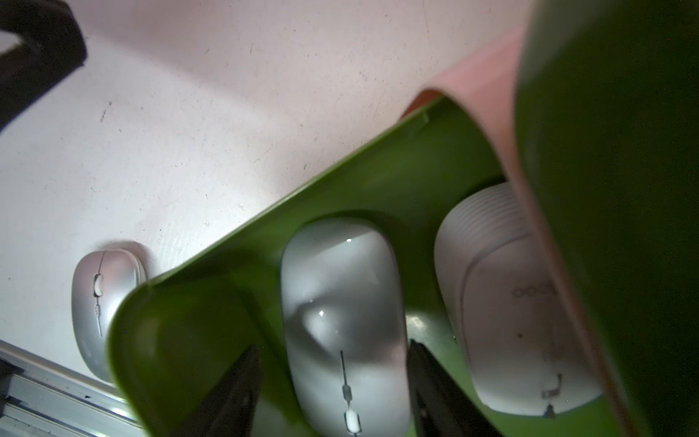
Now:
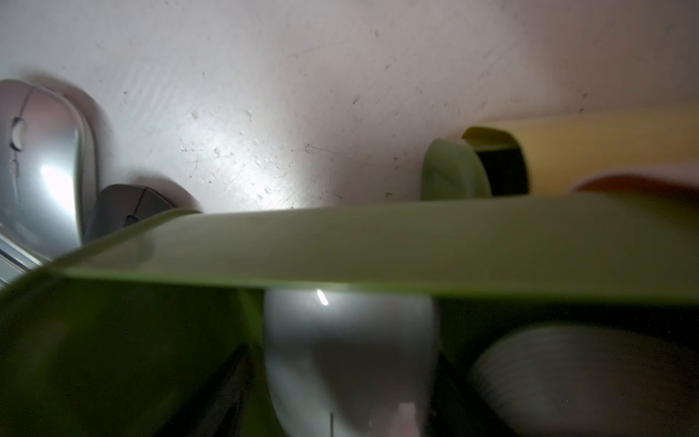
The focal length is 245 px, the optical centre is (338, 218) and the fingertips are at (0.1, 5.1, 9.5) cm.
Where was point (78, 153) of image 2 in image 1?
[137, 283]
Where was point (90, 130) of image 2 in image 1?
[141, 265]
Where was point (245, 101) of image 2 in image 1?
[236, 199]
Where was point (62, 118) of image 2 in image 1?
[124, 263]
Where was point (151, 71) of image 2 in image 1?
[174, 209]
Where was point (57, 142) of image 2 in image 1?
[123, 281]
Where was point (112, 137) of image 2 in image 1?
[156, 264]
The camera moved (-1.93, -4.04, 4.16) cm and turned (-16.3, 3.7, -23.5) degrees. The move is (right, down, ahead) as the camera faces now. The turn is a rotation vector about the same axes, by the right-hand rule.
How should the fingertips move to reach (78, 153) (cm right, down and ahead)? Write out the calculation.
Match in image 1: (137, 283)
Lens distortion: small
Without the rotation = (137, 283) rotated by (16.3, -3.7, 23.5) degrees = (111, 121)
Disparity in x = 111 − 78 = 33 px
Pixels from centre = 111 − 338 = -227 px
Depth = (focal length × move right − pixels from centre × move ahead) / disparity = (245 × (-1.93) − (-227) × 4.16) / 33 = (-472.85 − (-944.32)) / 33 = 471.47 / 33 = 14.3 cm
Right of the camera ≈ -15.2 cm
Down from the camera ≈ -3.6 cm
Offset = (right, down, depth) − fingertips = (-15.2, -3.6, 14.3) − (0.1, 5.1, 9.5) = (-15.3, -8.7, 4.8) cm
Would closing now pinch that exact spot? no
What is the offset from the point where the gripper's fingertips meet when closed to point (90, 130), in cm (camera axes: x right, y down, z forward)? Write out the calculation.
Match in image 1: (141, 265)
Lens distortion: small, but non-square pixels can throw off triangulation
Depth ≈ 14.2 cm
Right of the camera ≈ -14.4 cm
Down from the camera ≈ -4.8 cm
Offset = (right, down, depth) − fingertips = (-14.4, -4.8, 14.2) − (0.1, 5.1, 9.5) = (-14.5, -9.9, 4.7) cm
Would closing now pinch that exact spot? no
